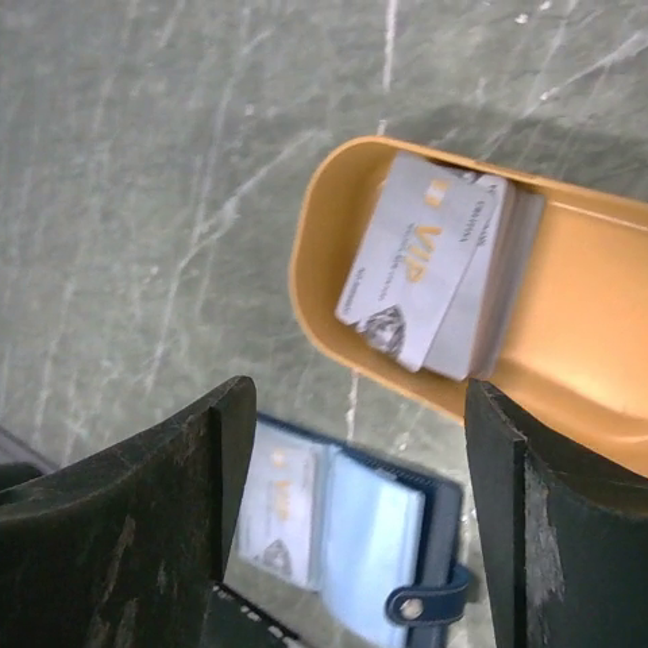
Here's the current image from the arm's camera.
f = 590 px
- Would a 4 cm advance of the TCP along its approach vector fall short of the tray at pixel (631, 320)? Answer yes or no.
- yes
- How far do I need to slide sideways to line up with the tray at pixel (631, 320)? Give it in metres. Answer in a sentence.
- The off-center distance of the tray at pixel (631, 320) from the gripper centerline is 0.105 m to the right.
